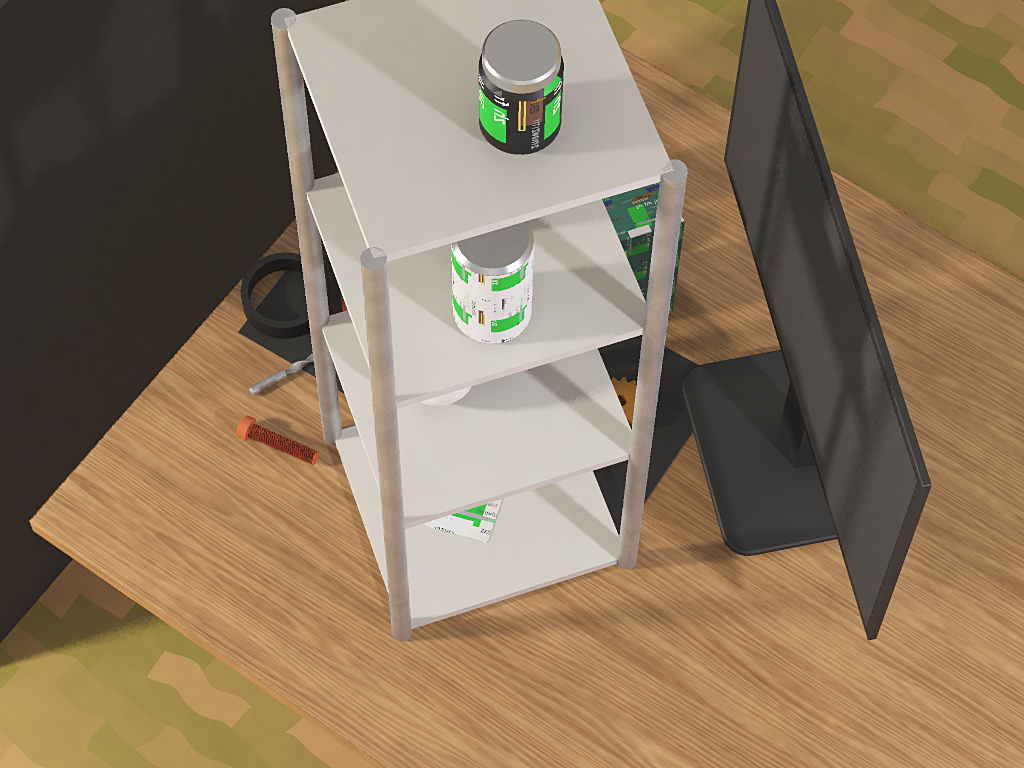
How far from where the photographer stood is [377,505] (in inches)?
101.84

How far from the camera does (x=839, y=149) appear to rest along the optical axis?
12.273 ft

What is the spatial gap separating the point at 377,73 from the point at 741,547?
80.2 cm

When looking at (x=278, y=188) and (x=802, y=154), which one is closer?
(x=802, y=154)

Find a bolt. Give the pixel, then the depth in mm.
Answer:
(275, 440), 2613 mm

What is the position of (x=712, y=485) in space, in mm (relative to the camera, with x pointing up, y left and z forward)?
(-104, -205, 2602)

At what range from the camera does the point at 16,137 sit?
2.67 m

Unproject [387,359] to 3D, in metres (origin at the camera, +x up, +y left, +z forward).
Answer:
(0.019, 0.098, 2.010)

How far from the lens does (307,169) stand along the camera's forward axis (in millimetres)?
2165

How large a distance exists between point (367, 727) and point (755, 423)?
0.51 meters

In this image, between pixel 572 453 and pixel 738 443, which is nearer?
pixel 572 453

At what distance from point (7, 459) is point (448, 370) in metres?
1.12

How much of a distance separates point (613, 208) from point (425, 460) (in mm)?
366

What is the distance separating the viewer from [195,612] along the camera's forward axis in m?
2.54

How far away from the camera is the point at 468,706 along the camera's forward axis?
250.0cm

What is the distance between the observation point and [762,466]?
261.2 cm

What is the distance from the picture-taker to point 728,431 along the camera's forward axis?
8.630ft

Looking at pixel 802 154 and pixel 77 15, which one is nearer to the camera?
pixel 802 154
